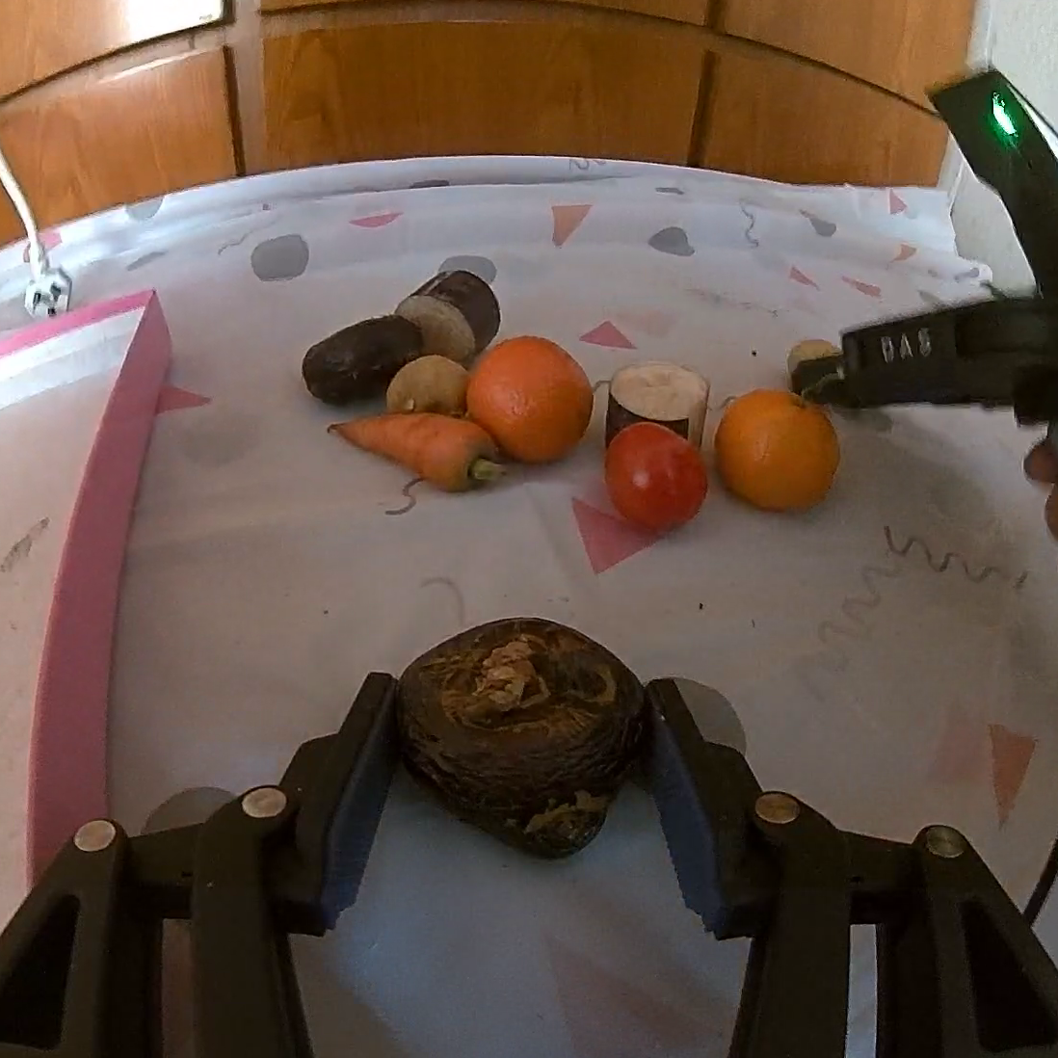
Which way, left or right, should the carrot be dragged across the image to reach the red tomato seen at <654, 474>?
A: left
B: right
B: right
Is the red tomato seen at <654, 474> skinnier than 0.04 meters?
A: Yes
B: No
A: Yes
